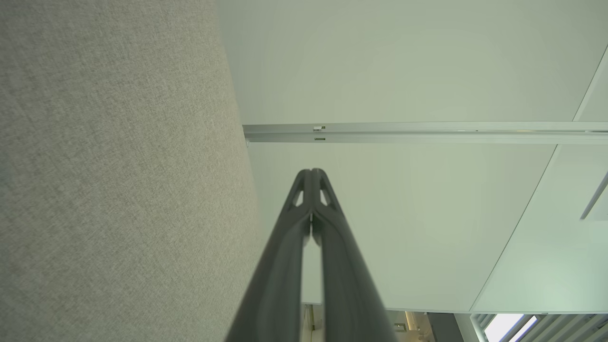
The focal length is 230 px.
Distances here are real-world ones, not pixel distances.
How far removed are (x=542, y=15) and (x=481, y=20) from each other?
0.493 ft

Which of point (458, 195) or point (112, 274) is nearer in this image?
point (112, 274)

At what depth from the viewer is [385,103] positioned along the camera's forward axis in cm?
61.5

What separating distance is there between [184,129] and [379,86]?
504 millimetres

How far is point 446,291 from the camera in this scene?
3.118ft

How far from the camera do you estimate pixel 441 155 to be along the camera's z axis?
669 mm

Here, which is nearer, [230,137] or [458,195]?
[230,137]

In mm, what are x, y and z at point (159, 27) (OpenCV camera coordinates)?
(-125, -119, 195)

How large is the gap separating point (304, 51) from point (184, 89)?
0.404 metres

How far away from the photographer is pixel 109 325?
0.150 m

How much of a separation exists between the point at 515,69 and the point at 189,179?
0.764 meters

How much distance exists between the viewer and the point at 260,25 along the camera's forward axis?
541 millimetres

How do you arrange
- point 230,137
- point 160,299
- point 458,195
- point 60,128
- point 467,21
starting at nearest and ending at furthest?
point 60,128, point 160,299, point 230,137, point 467,21, point 458,195

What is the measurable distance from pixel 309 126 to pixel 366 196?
0.984ft

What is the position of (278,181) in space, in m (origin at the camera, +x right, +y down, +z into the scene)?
(-0.086, 0.056, 0.784)

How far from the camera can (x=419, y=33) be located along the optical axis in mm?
536

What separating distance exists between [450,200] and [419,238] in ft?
0.584

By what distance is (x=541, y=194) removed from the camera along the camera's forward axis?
697 mm

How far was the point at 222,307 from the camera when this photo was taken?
309mm

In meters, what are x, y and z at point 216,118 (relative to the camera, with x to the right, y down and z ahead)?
(-0.112, -0.059, 0.297)

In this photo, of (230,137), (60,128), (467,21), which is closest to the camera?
(60,128)

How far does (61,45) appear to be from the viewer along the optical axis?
0.120 m

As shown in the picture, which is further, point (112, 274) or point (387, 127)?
point (387, 127)
